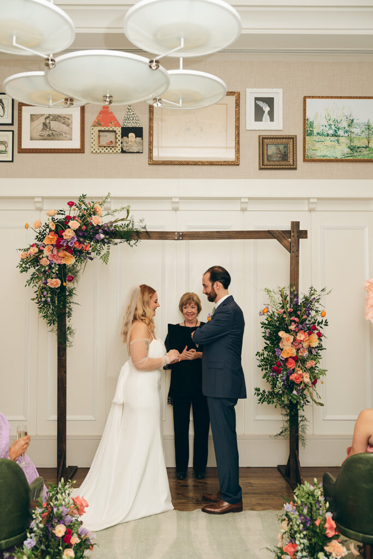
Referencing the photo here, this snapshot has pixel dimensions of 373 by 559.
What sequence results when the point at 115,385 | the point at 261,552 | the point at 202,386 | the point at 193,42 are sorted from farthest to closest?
the point at 115,385 → the point at 202,386 → the point at 261,552 → the point at 193,42

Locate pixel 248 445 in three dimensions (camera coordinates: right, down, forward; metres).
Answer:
(0.62, 1.64, 4.50)

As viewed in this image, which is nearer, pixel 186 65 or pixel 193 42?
pixel 193 42

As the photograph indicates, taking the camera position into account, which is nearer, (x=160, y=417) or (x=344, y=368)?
(x=160, y=417)

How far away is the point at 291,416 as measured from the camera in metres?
4.03

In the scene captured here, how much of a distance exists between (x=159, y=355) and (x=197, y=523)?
1.24 meters

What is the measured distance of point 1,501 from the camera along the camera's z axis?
209cm

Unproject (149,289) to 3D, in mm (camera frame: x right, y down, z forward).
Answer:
(-306, 83, 3750)

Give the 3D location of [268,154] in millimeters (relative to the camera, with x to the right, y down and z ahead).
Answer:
(830, -1270, 4617)

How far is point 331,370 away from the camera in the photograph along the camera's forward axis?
460 cm

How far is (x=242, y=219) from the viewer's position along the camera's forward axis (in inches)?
183

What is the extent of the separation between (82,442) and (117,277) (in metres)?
1.67

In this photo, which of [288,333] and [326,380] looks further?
[326,380]

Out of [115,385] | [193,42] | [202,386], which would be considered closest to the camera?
[193,42]

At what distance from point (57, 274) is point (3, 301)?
1000 mm

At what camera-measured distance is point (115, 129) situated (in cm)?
462

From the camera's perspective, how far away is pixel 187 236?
4.20 m

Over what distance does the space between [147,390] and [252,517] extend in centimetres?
121

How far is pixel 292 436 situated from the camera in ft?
13.3

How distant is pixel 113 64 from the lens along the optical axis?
71.7 inches

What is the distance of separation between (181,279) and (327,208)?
1.67 meters

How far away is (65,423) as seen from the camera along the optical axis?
4.11m

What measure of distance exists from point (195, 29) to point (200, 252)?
2.88m
